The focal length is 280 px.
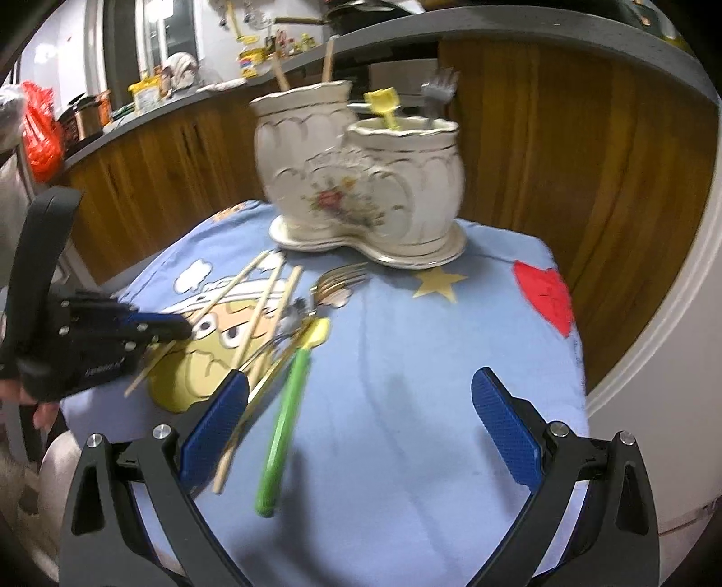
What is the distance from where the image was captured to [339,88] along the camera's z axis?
16.5 cm

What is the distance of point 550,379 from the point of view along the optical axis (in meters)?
0.143

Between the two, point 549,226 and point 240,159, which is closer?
point 549,226

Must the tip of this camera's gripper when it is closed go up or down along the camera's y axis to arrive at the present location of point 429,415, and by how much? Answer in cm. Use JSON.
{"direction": "down", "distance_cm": 2.9}

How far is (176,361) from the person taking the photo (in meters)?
0.178

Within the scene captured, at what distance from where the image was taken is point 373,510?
0.104 meters

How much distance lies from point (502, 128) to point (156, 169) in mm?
1350

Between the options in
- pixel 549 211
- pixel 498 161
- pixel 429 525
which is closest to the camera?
pixel 429 525

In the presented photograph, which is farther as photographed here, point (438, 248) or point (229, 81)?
point (229, 81)

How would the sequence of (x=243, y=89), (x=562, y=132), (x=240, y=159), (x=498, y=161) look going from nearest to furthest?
1. (x=562, y=132)
2. (x=498, y=161)
3. (x=243, y=89)
4. (x=240, y=159)

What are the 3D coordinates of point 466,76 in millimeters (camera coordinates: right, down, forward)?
(167, -335, 302)

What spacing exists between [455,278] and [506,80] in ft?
1.016

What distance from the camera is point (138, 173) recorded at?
89.1cm

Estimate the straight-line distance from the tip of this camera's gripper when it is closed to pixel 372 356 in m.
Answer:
0.046

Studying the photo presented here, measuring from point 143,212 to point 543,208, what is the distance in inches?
59.29

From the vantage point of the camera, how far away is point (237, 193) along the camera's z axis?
1.259 m

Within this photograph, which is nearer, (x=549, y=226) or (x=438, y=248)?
(x=438, y=248)

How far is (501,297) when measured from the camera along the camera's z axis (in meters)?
0.199

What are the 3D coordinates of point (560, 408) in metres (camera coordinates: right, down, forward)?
(0.125, 0.069, 0.127)

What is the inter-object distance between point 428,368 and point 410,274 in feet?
0.303

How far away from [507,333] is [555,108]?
30.0 centimetres

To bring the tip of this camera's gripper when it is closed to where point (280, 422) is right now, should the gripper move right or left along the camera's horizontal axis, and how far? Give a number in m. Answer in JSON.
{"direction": "left", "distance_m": 0.045}

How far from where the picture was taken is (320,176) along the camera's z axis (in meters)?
0.192

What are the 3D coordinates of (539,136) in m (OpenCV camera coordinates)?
(0.240, -0.212, 0.264)

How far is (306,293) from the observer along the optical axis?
8.89 inches

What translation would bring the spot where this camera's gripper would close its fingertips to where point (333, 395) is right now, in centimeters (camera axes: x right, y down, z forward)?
(-1.5, 2.2, 2.6)

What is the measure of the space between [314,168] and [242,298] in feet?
0.405
